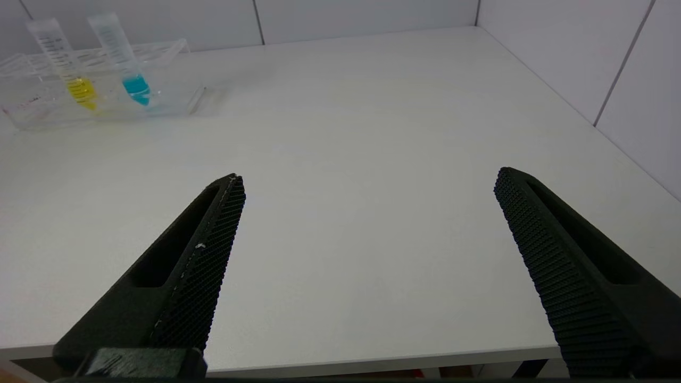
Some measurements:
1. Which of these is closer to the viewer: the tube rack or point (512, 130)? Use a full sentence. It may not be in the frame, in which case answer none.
Between the tube rack and point (512, 130), the one more in the foreground is point (512, 130).
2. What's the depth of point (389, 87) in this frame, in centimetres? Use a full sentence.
The estimated depth of point (389, 87) from the camera is 51.0 centimeters.
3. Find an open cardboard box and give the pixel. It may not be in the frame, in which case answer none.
none
